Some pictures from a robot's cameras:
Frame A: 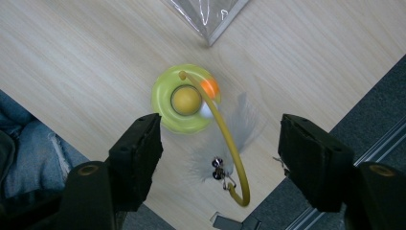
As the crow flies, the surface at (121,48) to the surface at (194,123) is 152 mm.
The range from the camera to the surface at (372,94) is 964 mm.
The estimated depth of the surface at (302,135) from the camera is 82 mm.
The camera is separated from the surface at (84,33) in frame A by 288 mm.
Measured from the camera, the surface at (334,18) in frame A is 295 mm away.
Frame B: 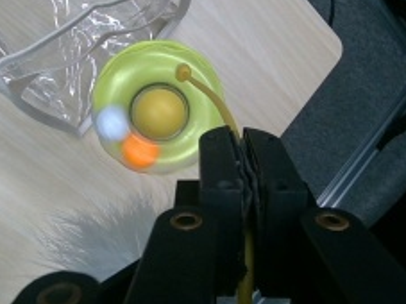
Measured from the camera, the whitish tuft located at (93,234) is 508 mm away.
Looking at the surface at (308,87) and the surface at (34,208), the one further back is the surface at (308,87).
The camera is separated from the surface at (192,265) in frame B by 61 mm.
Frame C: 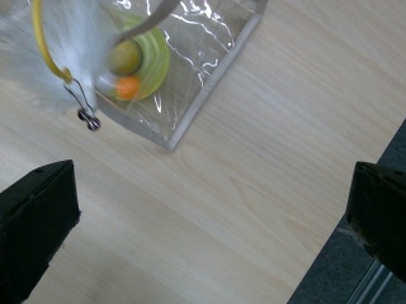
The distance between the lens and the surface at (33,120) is 310 mm.
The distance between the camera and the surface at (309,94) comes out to 346 mm.
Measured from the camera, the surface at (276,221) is 341 mm away.
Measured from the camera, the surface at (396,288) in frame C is 1066 mm away.
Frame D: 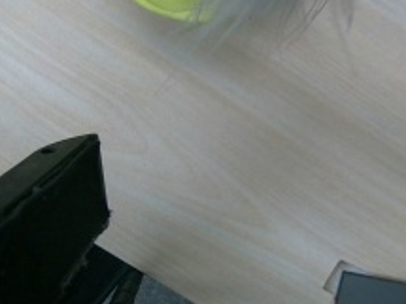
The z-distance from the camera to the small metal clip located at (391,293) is 220 mm.
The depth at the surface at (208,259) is 235 mm.
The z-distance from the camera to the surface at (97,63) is 223 mm.
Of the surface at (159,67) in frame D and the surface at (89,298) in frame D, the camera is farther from the surface at (89,298) in frame D.
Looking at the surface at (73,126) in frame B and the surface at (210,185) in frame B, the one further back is the surface at (73,126) in frame B.
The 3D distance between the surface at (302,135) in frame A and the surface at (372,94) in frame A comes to 1164 mm.
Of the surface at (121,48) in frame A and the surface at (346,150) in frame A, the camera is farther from the surface at (121,48) in frame A.
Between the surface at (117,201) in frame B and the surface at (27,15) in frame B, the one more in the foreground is the surface at (27,15) in frame B.
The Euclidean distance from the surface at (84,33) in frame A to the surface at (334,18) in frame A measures 354 mm.
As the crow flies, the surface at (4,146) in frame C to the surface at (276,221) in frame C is 334 mm.
